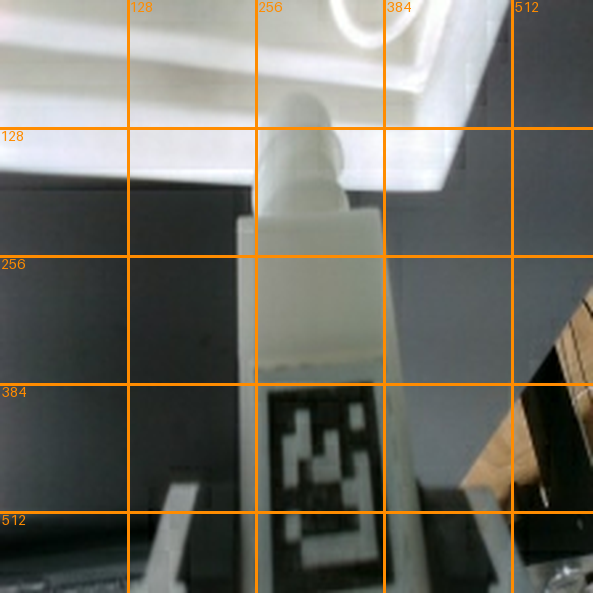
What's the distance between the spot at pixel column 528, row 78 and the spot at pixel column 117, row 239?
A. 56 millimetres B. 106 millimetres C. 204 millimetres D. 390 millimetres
C

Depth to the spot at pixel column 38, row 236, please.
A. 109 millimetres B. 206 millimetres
B

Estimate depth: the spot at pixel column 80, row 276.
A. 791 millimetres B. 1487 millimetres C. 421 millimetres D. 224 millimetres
D

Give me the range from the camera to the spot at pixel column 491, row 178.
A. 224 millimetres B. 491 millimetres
A

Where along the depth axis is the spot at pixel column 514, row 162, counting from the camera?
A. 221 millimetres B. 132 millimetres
A

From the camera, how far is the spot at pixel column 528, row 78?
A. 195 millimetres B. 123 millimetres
A

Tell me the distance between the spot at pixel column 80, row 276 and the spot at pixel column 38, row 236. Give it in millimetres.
24 millimetres

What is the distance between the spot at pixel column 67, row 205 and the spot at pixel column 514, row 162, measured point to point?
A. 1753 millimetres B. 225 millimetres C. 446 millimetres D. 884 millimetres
B

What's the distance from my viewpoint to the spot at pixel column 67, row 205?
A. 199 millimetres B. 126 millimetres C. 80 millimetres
A

